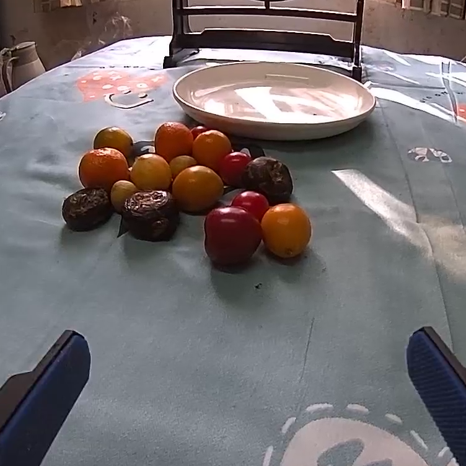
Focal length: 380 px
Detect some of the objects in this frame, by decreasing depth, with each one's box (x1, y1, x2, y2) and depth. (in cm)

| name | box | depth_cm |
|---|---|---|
| white oval plate | [173, 62, 376, 140] | 49.6 |
| orange citrus fruit | [93, 127, 133, 159] | 36.0 |
| orange citrus fruit | [154, 122, 193, 162] | 34.7 |
| orange citrus fruit | [192, 130, 233, 170] | 34.4 |
| dark brown dried mushroom | [241, 156, 293, 204] | 30.9 |
| orange citrus fruit | [130, 154, 172, 191] | 30.8 |
| orange citrus fruit | [78, 147, 130, 191] | 30.8 |
| orange citrus fruit | [110, 180, 139, 213] | 29.9 |
| orange citrus fruit | [172, 165, 224, 213] | 29.4 |
| dark brown dried mushroom | [62, 188, 113, 231] | 28.1 |
| dark brown dried mushroom | [122, 190, 179, 241] | 27.0 |
| orange citrus fruit | [261, 203, 311, 258] | 25.2 |

